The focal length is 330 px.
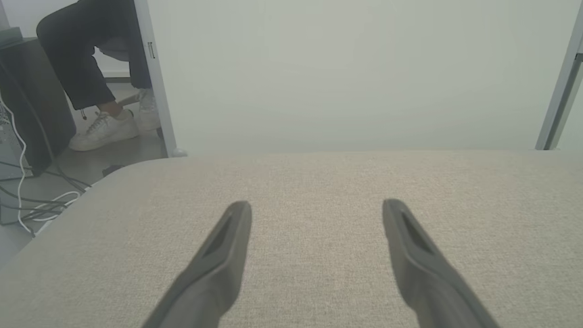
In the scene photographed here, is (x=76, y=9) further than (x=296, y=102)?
Yes

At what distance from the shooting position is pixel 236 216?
0.092 metres

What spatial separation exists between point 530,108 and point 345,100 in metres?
0.476

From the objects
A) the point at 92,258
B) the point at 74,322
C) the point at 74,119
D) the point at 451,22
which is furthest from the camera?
the point at 74,119

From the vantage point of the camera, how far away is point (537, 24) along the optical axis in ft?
2.331

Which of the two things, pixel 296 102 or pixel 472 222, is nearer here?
pixel 472 222

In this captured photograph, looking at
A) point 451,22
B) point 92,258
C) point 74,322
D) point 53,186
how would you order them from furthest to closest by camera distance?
1. point 53,186
2. point 451,22
3. point 92,258
4. point 74,322

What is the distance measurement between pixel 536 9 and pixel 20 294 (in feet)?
3.282

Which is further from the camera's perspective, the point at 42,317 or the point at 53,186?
the point at 53,186

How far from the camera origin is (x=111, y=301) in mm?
286

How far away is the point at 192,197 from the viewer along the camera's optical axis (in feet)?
1.405

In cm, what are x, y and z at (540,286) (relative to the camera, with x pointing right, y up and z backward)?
(21.6, -10.6, -26.0)

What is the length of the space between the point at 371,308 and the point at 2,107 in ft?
4.595

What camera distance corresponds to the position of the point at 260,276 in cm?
29.5

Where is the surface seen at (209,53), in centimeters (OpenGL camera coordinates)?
(-19.3, 26.0, -82.4)

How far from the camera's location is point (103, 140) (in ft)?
5.597

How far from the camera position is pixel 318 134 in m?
0.883

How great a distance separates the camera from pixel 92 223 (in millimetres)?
399

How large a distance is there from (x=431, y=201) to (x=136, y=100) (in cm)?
180.4

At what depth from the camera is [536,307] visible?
0.243m

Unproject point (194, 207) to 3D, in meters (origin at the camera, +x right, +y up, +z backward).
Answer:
(-0.115, -0.054, -0.405)

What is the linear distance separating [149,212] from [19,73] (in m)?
1.290

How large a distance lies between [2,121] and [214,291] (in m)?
1.503
